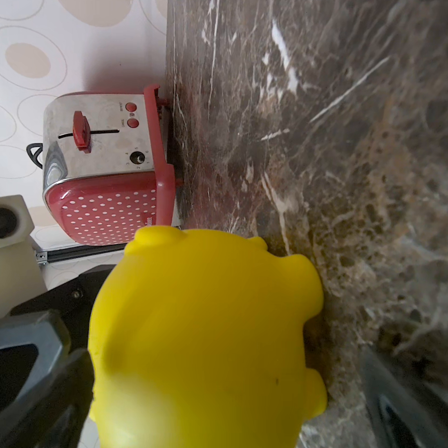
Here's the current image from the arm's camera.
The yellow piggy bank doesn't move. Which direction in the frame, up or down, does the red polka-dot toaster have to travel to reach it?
down
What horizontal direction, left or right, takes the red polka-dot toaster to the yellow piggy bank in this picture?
right
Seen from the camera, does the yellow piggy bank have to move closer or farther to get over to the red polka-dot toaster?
farther
